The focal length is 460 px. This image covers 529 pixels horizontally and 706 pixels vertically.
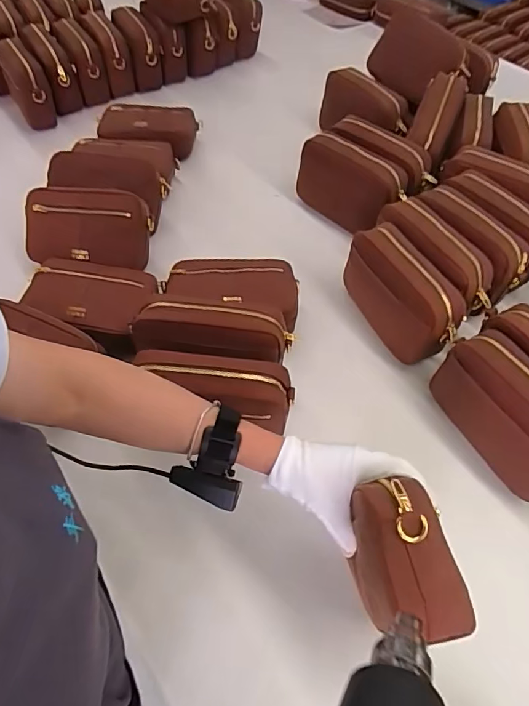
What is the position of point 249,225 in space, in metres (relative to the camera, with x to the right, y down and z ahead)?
(-0.029, -0.236, 0.866)

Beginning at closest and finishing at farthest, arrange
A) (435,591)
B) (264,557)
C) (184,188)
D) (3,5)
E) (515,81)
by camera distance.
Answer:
(435,591), (264,557), (184,188), (3,5), (515,81)

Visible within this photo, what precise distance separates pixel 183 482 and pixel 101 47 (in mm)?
990

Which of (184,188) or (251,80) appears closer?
(184,188)

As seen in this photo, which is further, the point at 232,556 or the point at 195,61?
the point at 195,61

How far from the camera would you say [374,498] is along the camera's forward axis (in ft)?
1.245

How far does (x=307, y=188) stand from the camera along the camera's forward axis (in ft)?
2.773

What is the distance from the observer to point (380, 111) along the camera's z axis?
0.894 m

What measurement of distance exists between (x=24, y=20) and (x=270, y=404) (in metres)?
1.045

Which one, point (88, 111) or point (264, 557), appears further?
point (88, 111)

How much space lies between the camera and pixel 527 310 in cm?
59.2

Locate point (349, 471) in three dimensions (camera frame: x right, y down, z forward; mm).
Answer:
(78, 110, 429)

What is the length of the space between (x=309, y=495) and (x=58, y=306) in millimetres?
450

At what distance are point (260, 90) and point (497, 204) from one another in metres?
0.754

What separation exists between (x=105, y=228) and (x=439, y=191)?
51.6 centimetres

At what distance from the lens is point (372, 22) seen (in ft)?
4.192

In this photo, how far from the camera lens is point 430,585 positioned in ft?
1.119

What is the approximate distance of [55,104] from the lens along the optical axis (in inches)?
38.56

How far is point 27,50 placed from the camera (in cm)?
94.3

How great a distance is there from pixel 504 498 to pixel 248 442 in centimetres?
34.8

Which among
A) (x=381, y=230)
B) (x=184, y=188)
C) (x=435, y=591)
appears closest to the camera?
(x=435, y=591)

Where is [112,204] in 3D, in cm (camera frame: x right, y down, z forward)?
(-23.5, -23.0, 71.3)

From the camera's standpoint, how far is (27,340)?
1.199ft
